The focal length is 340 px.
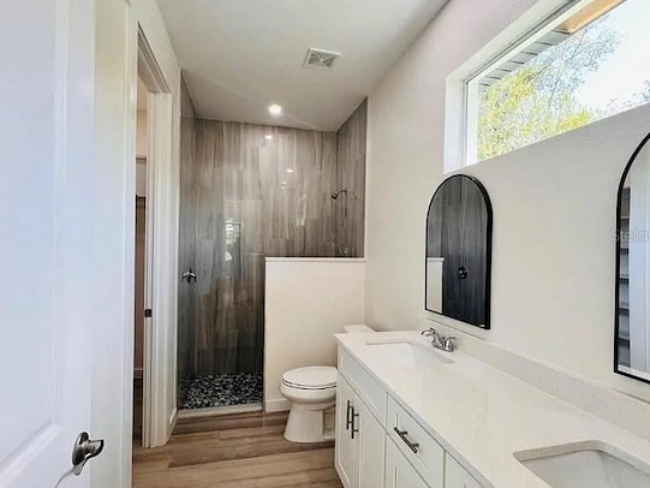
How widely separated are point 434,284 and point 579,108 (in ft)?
3.39

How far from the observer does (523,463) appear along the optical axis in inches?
36.6

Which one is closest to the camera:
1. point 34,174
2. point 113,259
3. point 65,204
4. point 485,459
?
point 34,174

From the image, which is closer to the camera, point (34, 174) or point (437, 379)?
point (34, 174)

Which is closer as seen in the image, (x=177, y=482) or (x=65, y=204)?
(x=65, y=204)

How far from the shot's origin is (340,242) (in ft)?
11.9

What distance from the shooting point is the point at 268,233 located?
12.3 ft

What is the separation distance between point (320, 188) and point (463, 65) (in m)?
2.28

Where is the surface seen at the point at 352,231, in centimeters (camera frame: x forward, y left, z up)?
(329, -25, 12)

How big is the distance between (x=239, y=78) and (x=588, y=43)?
2213 millimetres

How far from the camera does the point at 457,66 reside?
1810 millimetres

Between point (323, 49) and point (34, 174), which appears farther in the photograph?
point (323, 49)

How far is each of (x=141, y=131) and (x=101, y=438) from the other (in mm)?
2553

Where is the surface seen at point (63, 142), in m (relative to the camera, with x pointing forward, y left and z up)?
(0.64, 0.52, 0.20)

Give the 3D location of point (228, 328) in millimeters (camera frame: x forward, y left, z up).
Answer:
(3623, 1034, -897)

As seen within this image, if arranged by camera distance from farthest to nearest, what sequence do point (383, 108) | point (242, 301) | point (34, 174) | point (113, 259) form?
point (242, 301) → point (383, 108) → point (113, 259) → point (34, 174)

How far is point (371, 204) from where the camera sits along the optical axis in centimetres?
285

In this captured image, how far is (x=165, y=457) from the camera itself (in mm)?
2152

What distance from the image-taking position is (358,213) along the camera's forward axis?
3132mm

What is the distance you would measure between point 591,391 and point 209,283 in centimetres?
316

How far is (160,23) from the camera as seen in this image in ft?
6.23

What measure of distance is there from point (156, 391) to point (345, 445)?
126 cm

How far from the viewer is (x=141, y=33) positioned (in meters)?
1.58
